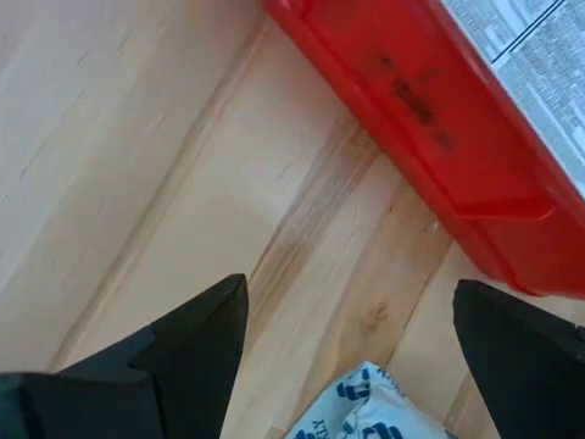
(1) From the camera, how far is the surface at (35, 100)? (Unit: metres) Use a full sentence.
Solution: The distance between the lens and the surface at (35, 100) is 0.171 m.
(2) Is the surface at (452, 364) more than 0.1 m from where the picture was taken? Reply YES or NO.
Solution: YES
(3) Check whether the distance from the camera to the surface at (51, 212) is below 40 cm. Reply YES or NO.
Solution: YES
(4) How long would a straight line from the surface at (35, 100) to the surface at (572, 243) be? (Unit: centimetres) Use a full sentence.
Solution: In the real scene, the surface at (35, 100) and the surface at (572, 243) are separated by 22.2 cm, point to point.
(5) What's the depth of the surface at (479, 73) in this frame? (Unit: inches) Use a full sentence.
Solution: From where the picture was taken, the surface at (479, 73) is about 4.8 in away.
